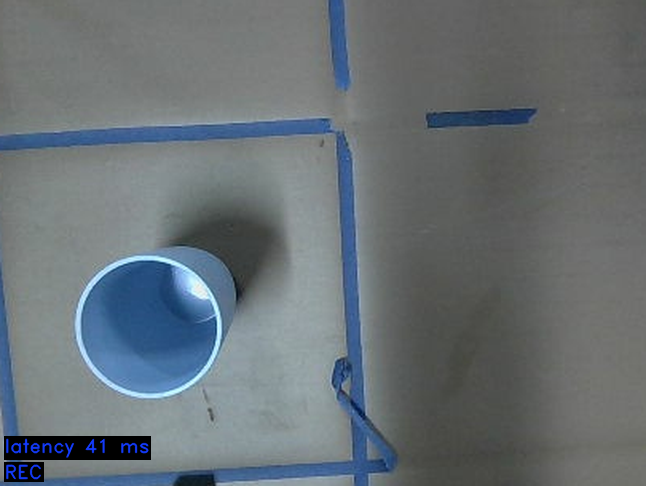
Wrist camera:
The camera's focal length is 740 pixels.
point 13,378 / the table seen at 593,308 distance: 402 mm
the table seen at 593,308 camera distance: 495 mm
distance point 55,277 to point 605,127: 384 mm
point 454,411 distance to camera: 514 mm
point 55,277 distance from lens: 519 mm
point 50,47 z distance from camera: 494 mm
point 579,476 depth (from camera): 516 mm
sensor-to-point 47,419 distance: 536 mm
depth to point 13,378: 533 mm
